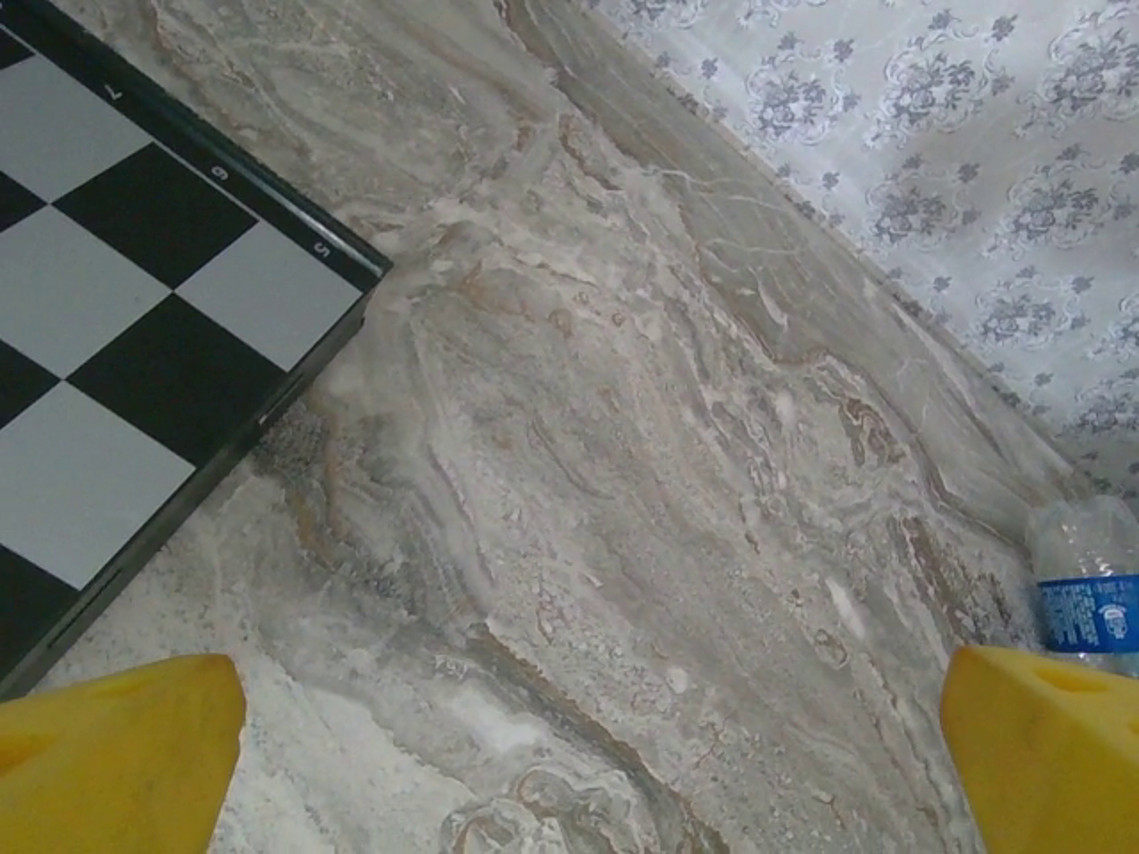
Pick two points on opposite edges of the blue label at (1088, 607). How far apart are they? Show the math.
Real size ≈ 4.0 cm
Edge pixels: (1088, 579), (1088, 652)
Apparent size = 652 - 579 = 73 px
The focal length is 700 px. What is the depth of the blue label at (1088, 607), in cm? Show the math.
Depth = focal length × real size / apparent size = 700 × 4.0 / 73 = 38.4 cm
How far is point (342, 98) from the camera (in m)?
0.322
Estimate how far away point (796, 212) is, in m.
0.482
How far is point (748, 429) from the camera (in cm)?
36.6
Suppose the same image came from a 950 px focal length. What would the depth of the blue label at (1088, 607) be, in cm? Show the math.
Depth = focal length × real size / apparent size = 950 × 4.0 / 73 = 52.1 cm
